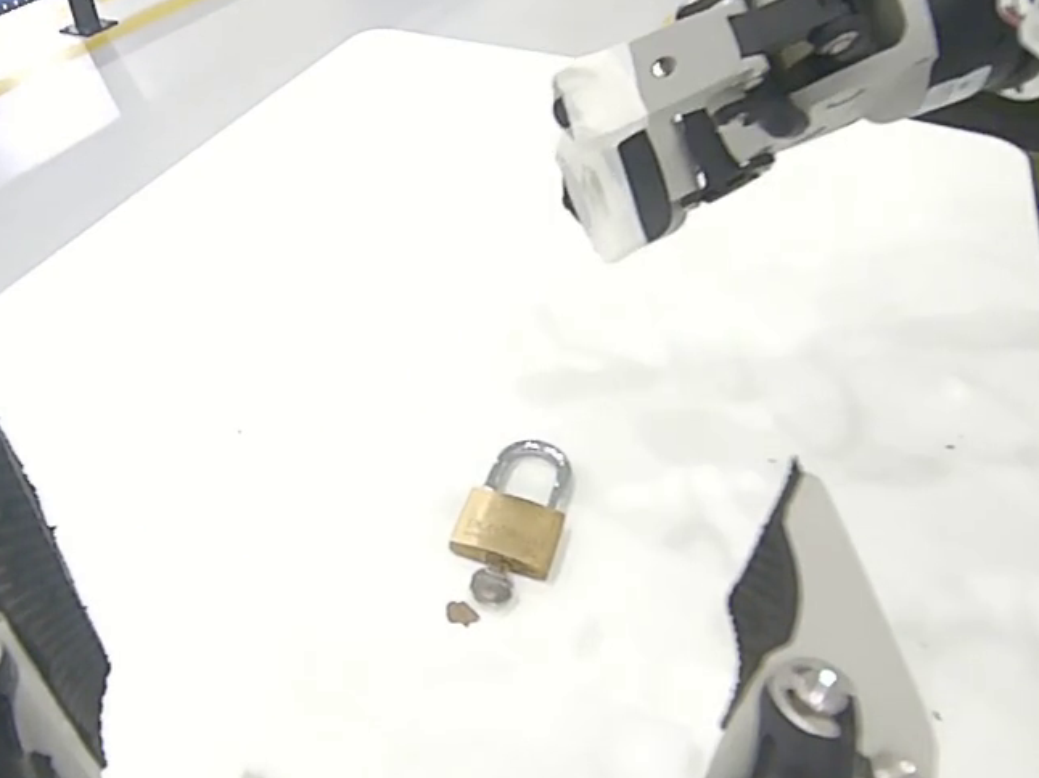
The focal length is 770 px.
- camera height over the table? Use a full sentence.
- The lens's height over the table is 0.285m.
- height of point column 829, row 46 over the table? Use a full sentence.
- Point column 829, row 46 is 0.200m above the table.
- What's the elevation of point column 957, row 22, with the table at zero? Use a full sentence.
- Relative to the table, the height of point column 957, row 22 is 0.207m.
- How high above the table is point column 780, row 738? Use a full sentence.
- Relative to the table, the height of point column 780, row 738 is 0.202m.
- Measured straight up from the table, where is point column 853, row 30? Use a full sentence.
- Point column 853, row 30 is 0.204m above the table.
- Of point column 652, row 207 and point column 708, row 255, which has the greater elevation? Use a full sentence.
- Of point column 652, row 207 and point column 708, row 255, point column 652, row 207 is higher.
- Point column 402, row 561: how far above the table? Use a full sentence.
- Relative to the table, the height of point column 402, row 561 is 0.000m.
